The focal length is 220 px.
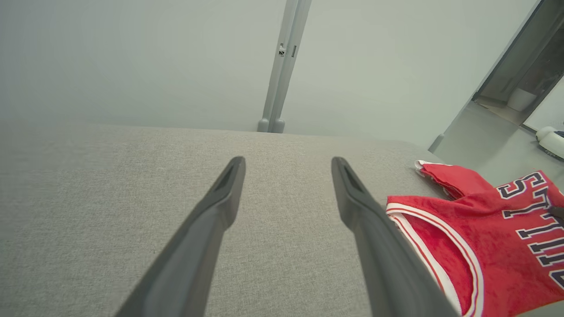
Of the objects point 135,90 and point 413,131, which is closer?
point 135,90

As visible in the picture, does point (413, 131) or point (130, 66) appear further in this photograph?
point (413, 131)

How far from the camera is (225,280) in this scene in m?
0.21

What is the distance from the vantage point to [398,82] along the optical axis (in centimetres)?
84.1

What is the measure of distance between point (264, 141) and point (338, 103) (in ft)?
1.64

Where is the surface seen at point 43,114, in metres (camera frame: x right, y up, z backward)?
(-0.641, 0.101, -0.541)

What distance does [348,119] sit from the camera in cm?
88.4

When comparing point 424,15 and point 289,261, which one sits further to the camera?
point 424,15

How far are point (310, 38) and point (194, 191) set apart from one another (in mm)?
579

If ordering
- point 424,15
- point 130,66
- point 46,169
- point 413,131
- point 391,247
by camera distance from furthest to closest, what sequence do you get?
point 413,131, point 424,15, point 130,66, point 46,169, point 391,247

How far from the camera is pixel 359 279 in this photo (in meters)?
0.24

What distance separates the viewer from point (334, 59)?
0.71m

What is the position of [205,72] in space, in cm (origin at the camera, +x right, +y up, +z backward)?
(-22.4, 23.0, -61.9)

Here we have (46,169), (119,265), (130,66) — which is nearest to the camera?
(119,265)

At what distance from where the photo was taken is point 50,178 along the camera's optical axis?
0.24 meters

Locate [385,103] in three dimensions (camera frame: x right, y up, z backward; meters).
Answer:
(0.427, 0.203, -0.889)

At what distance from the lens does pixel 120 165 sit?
0.28 metres

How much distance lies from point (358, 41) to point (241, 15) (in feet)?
1.25

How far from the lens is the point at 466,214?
333mm

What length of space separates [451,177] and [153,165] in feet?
1.72

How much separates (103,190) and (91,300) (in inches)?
4.87

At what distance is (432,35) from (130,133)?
97.7 centimetres

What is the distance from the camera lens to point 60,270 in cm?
17.6
